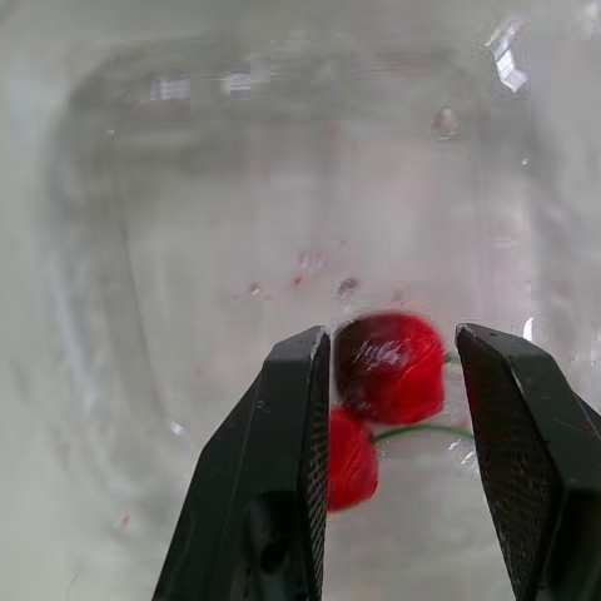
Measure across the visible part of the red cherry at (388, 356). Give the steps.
True size ~ 2.6 cm
Endpoints: (388, 312), (388, 423)
Size in the image = 423 - 312 = 111 px
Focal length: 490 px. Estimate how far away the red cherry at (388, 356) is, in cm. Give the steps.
Distance = focal length * true size / size in the image = 490 * 2.6 / 111 = 11.5 cm
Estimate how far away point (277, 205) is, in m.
0.131
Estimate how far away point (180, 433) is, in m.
0.138
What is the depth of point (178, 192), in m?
0.128
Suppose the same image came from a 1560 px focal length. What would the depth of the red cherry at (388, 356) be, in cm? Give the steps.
Distance = focal length * true size / size in the image = 1560 * 2.6 / 111 = 36.5 cm
